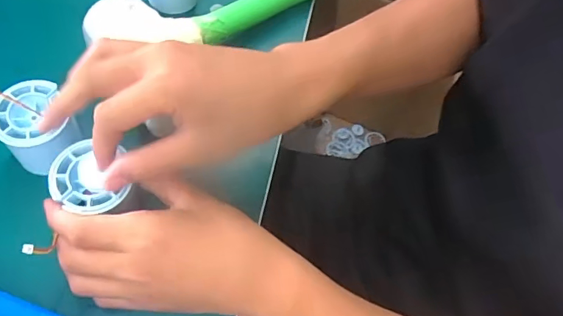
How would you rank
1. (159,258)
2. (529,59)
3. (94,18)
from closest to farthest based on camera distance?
(159,258) < (529,59) < (94,18)

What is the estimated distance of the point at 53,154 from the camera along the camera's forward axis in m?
0.347

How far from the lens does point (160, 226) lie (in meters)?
0.278

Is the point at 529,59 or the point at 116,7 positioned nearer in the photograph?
the point at 529,59

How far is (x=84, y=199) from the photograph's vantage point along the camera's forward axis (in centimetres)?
29.4

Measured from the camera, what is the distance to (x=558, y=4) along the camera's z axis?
28.0 cm

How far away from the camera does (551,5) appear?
285 mm

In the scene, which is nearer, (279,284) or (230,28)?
(279,284)

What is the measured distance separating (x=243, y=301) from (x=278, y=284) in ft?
0.080

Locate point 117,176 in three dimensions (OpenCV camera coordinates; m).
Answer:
(-0.098, 0.011, 0.270)

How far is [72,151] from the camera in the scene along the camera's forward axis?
306mm

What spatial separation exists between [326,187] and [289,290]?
310 millimetres

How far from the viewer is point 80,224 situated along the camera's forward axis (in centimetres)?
27.6

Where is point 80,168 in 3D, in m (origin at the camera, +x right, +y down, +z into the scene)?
(-0.137, 0.007, 0.304)

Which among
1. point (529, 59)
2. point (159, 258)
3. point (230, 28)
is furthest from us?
point (230, 28)

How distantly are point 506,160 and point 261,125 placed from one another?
176 millimetres

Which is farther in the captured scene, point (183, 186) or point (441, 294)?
point (441, 294)

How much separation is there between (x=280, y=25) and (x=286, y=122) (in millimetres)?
190

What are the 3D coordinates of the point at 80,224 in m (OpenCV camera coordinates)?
(-0.124, 0.041, 0.276)

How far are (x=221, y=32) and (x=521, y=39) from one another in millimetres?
223

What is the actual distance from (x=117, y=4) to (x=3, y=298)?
23.4 centimetres

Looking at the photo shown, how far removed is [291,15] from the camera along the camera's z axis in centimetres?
45.6

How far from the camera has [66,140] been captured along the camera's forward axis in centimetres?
35.0
